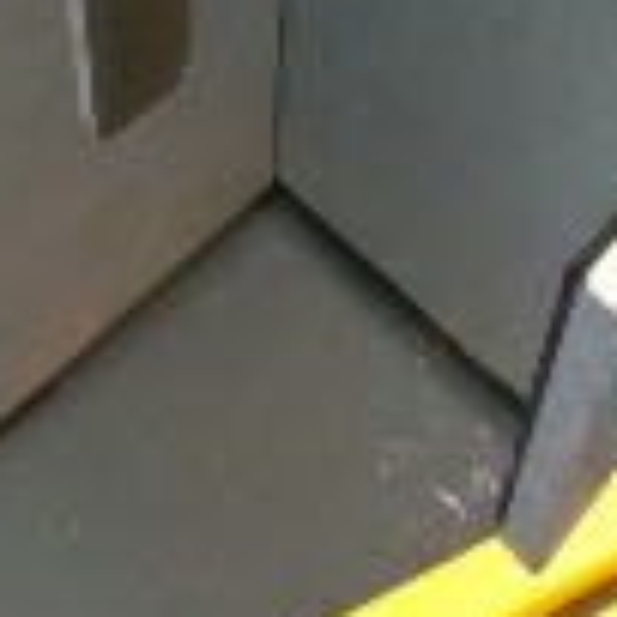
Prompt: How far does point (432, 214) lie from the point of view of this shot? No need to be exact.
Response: I'd estimate 38 centimeters.

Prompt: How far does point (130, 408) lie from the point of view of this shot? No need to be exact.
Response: I'd estimate 36 centimeters.

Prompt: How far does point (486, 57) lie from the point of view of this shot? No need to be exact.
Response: I'd estimate 38 centimeters.

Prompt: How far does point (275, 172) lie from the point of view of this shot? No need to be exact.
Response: I'd estimate 42 centimeters.

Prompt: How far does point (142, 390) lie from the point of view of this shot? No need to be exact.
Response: I'd estimate 36 centimeters.

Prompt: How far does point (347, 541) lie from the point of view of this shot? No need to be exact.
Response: I'd estimate 33 centimeters.

